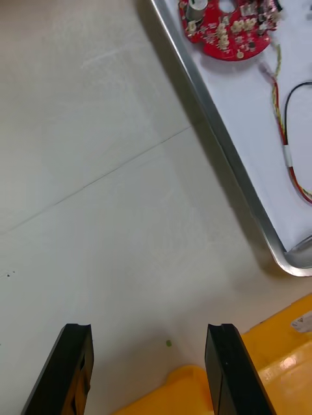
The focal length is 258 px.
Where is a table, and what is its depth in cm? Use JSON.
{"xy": [97, 194], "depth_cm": 24.8}
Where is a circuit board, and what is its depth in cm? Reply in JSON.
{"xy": [227, 29], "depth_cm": 22.8}
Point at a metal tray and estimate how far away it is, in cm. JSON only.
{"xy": [220, 139], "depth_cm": 24.5}
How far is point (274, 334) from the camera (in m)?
0.259
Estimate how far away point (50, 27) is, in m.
0.225
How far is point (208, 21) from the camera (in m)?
0.228
